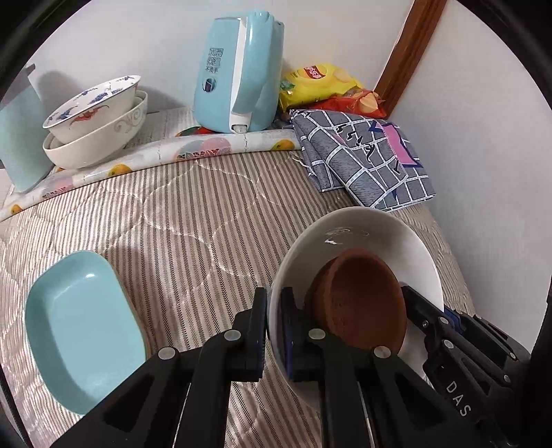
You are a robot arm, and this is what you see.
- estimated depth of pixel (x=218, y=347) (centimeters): 6.9
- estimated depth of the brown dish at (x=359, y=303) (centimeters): 12.6
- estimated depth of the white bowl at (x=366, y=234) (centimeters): 13.4
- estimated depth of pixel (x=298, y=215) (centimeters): 26.3
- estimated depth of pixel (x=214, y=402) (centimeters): 4.5
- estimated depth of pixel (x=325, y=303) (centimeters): 9.7
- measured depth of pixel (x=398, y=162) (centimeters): 31.9
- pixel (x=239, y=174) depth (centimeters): 27.8
